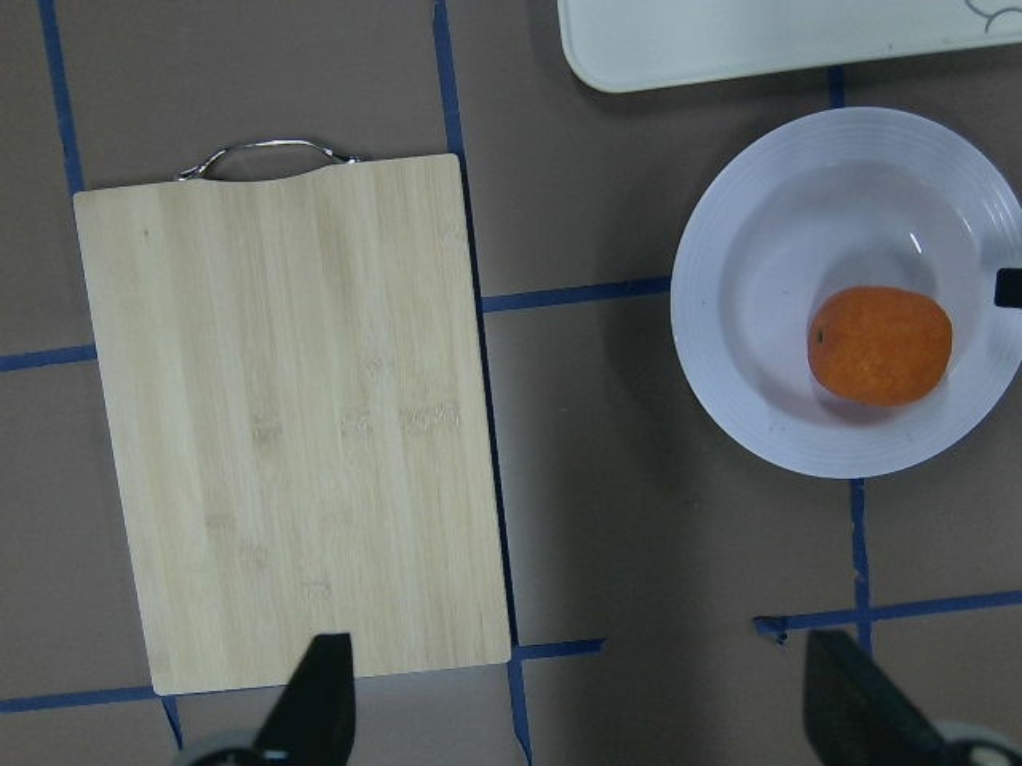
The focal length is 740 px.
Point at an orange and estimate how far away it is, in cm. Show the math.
Position in the image: (879, 339)
Endpoints: (872, 404), (885, 287)
Apparent size = sqrt((885 - 872)^2 + (404 - 287)^2) = 118 px
Actual size ≈ 6.8 cm
Distance from the camera = focal length * actual size / apparent size = 740 * 6.8 / 118 = 42.6 cm
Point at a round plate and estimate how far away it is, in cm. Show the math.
Position in the image: (847, 198)
Endpoints: (846, 109), (846, 476)
Apparent size = 476 - 109 = 367 px
Actual size ≈ 22.1 cm
Distance from the camera = focal length * actual size / apparent size = 740 * 22.1 / 367 = 44.6 cm
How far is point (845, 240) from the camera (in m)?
0.47
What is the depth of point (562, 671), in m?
0.51
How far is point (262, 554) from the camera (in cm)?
48.8
